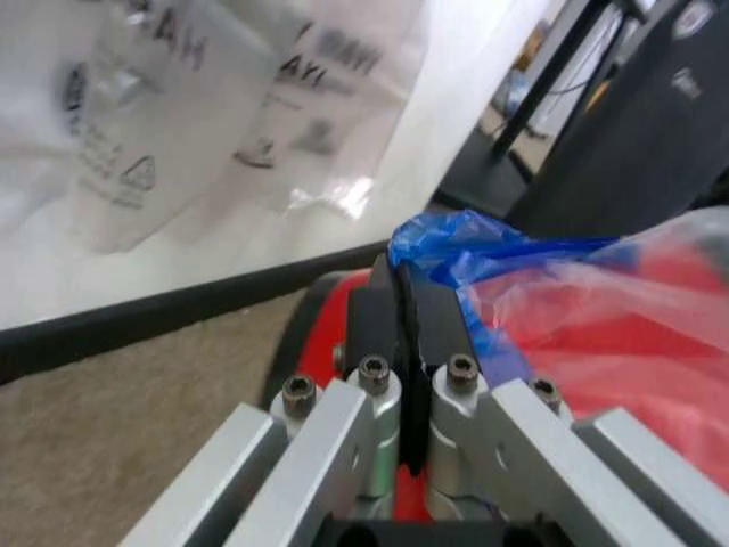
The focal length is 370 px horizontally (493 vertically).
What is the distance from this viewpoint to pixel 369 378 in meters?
0.087

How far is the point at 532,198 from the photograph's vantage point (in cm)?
75.1

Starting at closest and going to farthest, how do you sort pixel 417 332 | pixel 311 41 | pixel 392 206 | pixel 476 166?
pixel 417 332 → pixel 311 41 → pixel 392 206 → pixel 476 166

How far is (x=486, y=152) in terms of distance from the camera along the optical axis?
54.77 inches

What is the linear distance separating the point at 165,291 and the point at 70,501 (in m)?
0.157

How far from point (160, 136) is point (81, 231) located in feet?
0.206

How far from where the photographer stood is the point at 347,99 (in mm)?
316

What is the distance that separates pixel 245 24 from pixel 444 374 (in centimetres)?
21.3

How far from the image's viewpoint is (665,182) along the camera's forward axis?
0.615 meters

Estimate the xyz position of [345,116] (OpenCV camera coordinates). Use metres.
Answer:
(-0.017, -0.104, 0.326)

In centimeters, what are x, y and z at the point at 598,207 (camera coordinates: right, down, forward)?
(42.0, -8.9, 66.5)

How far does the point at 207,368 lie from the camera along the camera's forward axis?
433 millimetres

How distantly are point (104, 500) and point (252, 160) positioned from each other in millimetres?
257

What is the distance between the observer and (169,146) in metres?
0.221

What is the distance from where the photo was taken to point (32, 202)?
0.204 metres

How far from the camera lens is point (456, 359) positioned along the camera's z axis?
0.092 metres

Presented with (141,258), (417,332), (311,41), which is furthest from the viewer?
(141,258)

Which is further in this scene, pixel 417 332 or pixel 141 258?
pixel 141 258

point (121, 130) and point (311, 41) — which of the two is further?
point (311, 41)

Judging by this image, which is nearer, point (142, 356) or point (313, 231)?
point (142, 356)

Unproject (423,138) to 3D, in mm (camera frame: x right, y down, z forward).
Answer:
(87, -152, 552)

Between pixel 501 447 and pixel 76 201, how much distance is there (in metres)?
0.240

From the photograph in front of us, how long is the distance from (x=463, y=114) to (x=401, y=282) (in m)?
0.527
